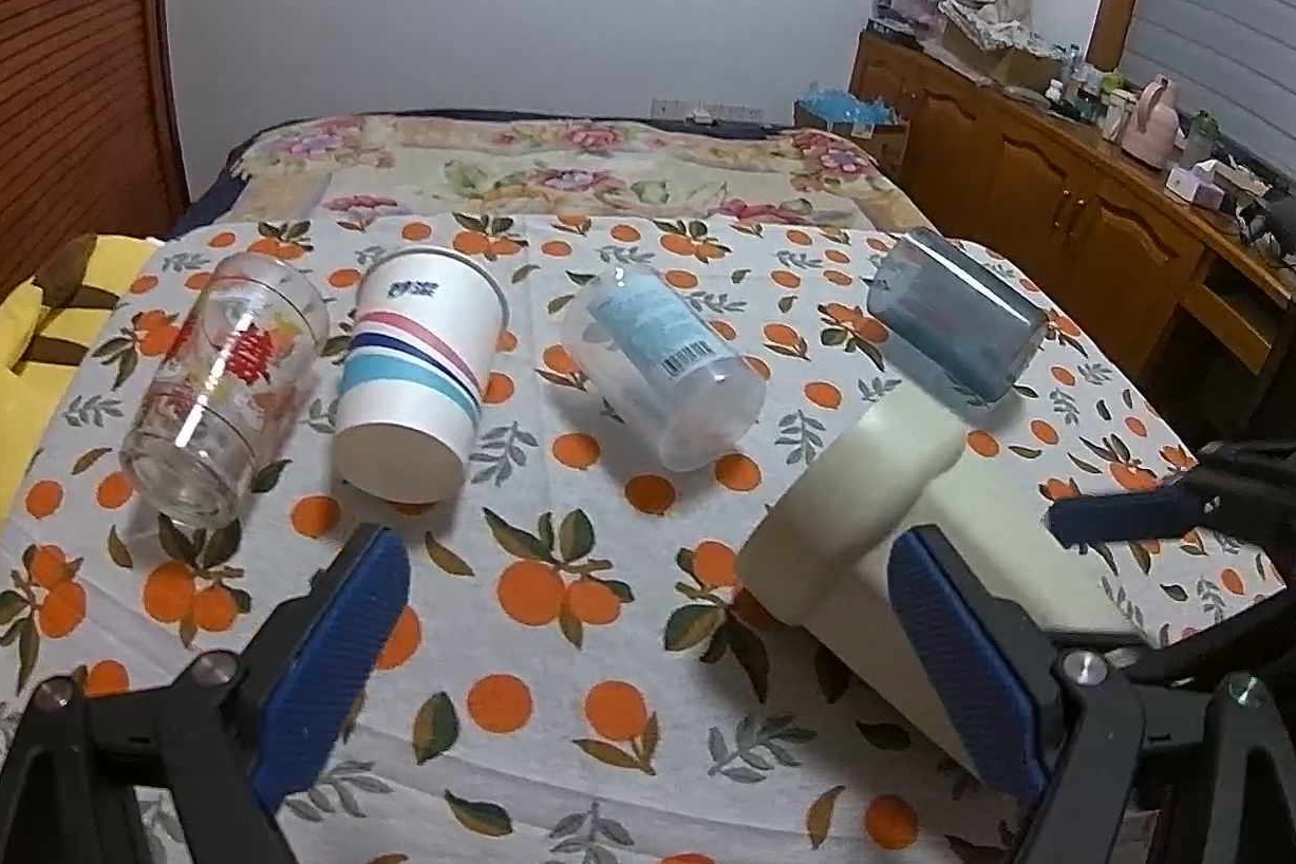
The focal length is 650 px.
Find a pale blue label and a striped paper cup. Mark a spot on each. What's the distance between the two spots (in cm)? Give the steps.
Pale blue label: pixel (668, 364), depth ≈ 25.1 cm
Striped paper cup: pixel (419, 379), depth ≈ 21.7 cm
Difference across the image ≈ 8.7 cm
Depth difference = 25.1 − 21.7 = 3.4 cm
Distance = √(difference across the image² + depth difference²) = √(8.7² + 3.4²) = 9.3 cm
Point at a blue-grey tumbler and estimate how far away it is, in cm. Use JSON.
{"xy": [957, 316], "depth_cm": 33.5}
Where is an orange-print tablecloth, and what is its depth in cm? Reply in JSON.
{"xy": [574, 708], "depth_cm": 18.3}
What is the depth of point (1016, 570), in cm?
15.5
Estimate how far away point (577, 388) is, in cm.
30.6
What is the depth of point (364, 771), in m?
0.151
